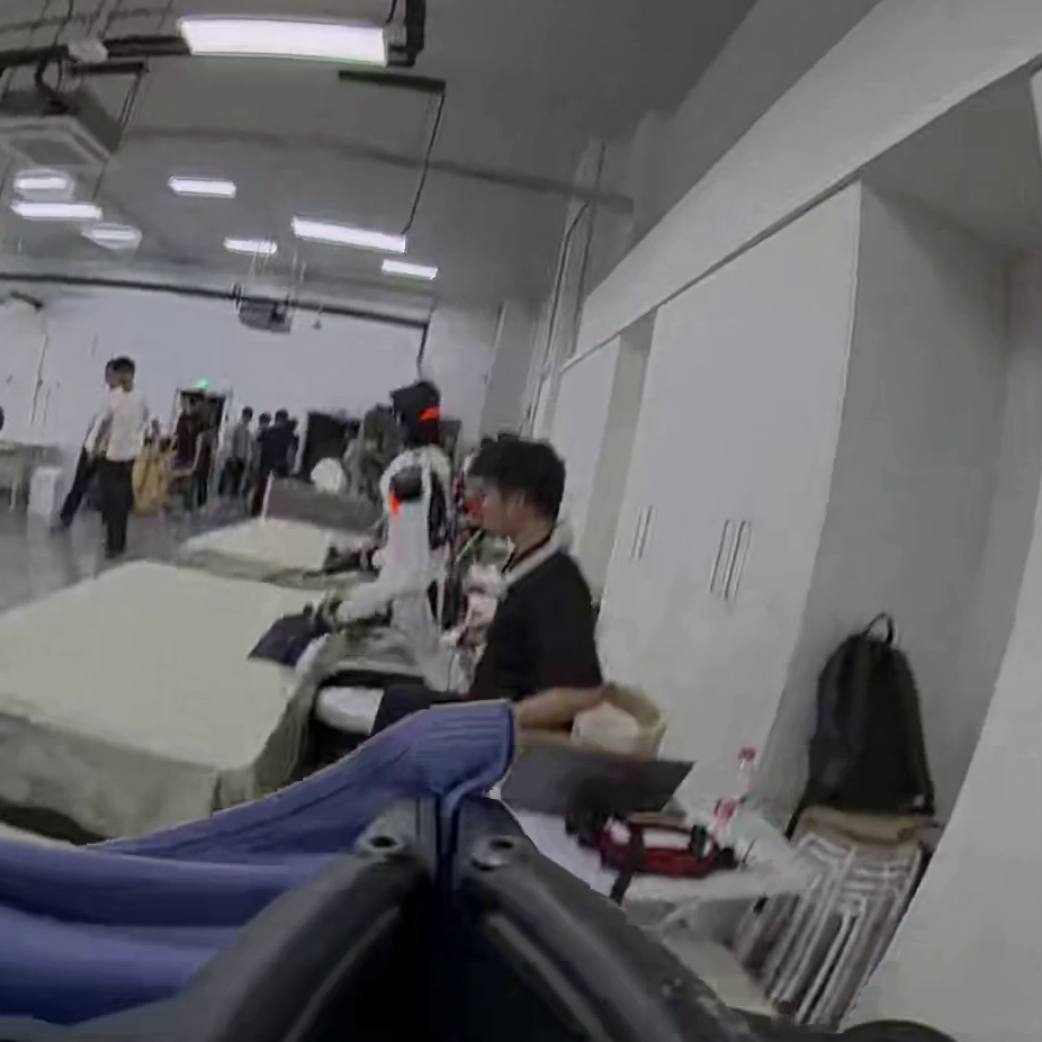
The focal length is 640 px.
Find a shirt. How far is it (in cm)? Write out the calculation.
Position in the image: (544, 646)
Endpoints: (486, 632), (594, 618)
Apparent size = √((594 − 486)² + (632 − 618)²) = 109 px
Real size ≈ 28.1 cm
Distance from the camera = focal length × real size / apparent size = 640 × 28.1 / 109 = 165.0 cm
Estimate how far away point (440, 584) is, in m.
2.397
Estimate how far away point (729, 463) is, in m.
2.131
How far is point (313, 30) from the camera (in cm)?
258.9
